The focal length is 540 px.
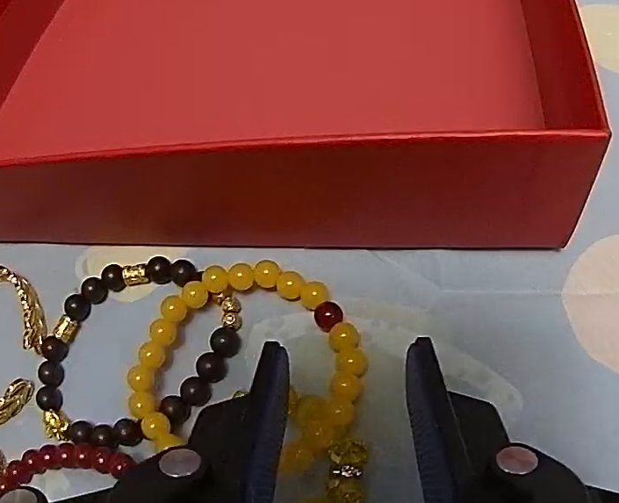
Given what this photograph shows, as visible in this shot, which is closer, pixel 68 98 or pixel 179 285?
pixel 179 285

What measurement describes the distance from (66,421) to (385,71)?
6.20 inches

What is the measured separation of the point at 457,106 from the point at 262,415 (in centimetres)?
12.2

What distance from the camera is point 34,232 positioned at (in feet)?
0.572

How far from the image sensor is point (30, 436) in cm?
15.1

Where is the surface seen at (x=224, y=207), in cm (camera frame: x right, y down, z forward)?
(-2.2, -1.1, 14.2)

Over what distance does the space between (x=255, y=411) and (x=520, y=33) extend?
6.45 inches

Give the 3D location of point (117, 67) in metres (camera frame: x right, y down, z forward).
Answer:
(-0.086, -0.080, 0.220)

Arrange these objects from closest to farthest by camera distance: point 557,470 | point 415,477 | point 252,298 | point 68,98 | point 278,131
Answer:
point 557,470, point 415,477, point 252,298, point 278,131, point 68,98

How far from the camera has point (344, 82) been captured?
18.6 centimetres

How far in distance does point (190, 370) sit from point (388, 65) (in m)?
0.123

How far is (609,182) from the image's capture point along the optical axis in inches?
5.80

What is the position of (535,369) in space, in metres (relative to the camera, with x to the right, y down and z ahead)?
(0.057, 0.031, 0.129)

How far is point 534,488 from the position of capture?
0.226 feet

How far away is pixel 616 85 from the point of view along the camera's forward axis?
0.162 meters

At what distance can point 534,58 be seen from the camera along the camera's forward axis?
17.0cm

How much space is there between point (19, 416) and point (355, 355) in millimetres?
112

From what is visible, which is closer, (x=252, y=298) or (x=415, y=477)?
(x=415, y=477)

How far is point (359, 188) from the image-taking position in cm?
12.6

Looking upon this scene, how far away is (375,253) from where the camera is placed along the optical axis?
0.506 ft

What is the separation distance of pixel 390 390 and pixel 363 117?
90mm

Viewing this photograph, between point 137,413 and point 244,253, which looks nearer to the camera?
point 137,413

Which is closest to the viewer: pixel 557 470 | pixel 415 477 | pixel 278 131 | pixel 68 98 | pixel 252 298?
pixel 557 470
